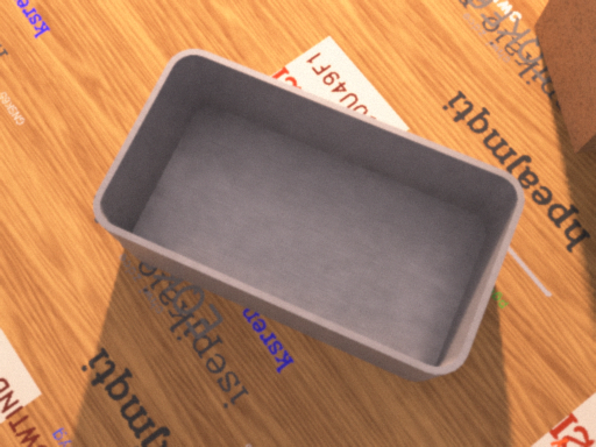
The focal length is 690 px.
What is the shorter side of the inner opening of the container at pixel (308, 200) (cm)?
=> 11.4 centimeters
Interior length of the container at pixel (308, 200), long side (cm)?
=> 21.4 centimeters
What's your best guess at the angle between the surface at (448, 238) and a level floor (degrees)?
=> 0 deg
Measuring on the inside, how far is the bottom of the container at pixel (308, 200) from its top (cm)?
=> 7.2 centimeters
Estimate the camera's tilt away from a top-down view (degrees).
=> 16 deg
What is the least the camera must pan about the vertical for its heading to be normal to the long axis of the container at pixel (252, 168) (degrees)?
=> 24 deg
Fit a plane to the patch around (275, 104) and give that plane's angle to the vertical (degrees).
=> 0 deg
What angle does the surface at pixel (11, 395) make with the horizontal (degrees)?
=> 0 deg
